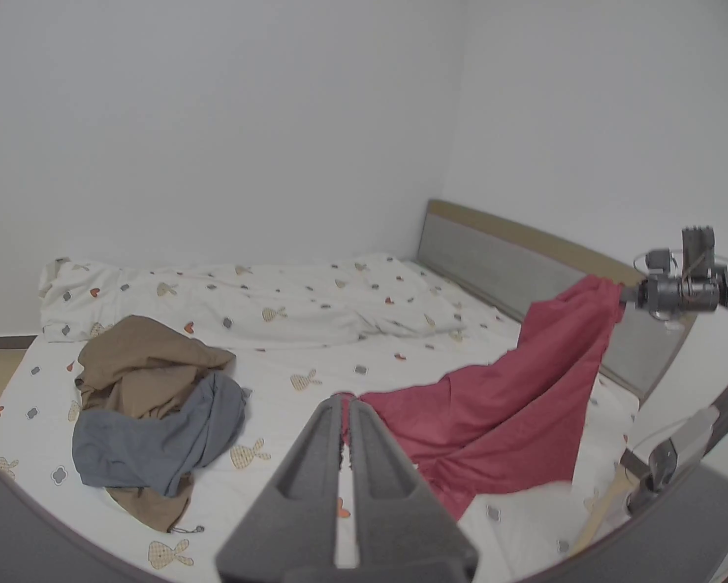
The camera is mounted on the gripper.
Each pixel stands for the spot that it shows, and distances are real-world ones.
What's the spatial distance between the spot at pixel x=314, y=317 and the spot at pixel x=501, y=291?
37.5 inches
The spot at pixel x=530, y=227 vs the spot at pixel x=314, y=317: how much deeper into the scene is the first?
10.8 inches
Are the camera and the spot at pixel x=378, y=142 more than 80 inches apart? (Y/N)
N
Based on this photo, what's the distance between the spot at pixel x=559, y=256 and the spot at pixel x=431, y=46?
52.7 inches
Need the camera-distance difference: the spot at pixel x=501, y=291 minus the spot at pixel x=559, y=256.
10.1 inches
Is the spot at pixel x=485, y=298 less than 100 inches out from the lens? (Y/N)
Y
I want to know how far the spot at pixel x=431, y=46 is from the camera.
42.2 inches
